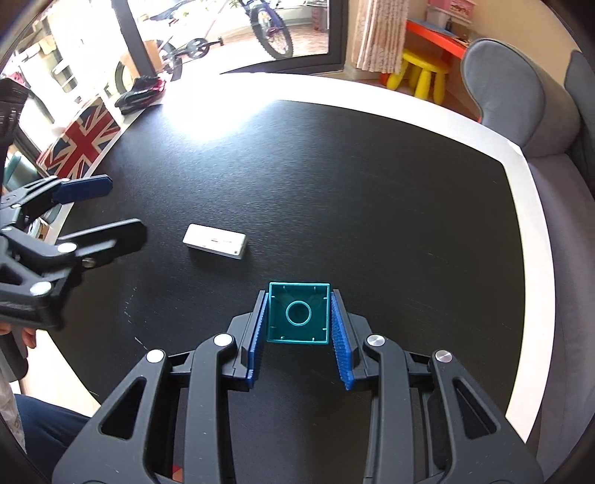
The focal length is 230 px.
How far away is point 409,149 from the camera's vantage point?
228mm

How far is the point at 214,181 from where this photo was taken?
8.80 inches

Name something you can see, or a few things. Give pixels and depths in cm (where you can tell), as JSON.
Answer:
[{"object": "black table", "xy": [353, 179], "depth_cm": 21.3}, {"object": "Union Jack box", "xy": [79, 143]}, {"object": "teal toy brick", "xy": [298, 312], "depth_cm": 11.1}]

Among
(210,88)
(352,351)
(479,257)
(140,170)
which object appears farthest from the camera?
(210,88)

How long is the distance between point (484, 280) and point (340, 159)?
19.0 cm

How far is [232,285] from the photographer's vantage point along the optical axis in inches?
6.95

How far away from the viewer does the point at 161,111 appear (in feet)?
1.02

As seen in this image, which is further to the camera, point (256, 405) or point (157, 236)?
point (157, 236)

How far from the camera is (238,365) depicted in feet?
0.22

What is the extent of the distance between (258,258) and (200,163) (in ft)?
0.47

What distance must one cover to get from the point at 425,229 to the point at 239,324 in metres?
0.18

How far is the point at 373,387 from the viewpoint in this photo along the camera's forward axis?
0.205 feet

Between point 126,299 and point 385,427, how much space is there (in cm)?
23.3

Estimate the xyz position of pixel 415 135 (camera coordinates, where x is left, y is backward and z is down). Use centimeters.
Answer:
(-14.9, -23.9, -13.3)

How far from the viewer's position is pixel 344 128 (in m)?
0.25

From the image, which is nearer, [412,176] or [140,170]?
[412,176]

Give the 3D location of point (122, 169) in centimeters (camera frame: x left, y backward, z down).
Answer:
(26.0, -25.5, -10.6)

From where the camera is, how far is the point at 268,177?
0.720 ft
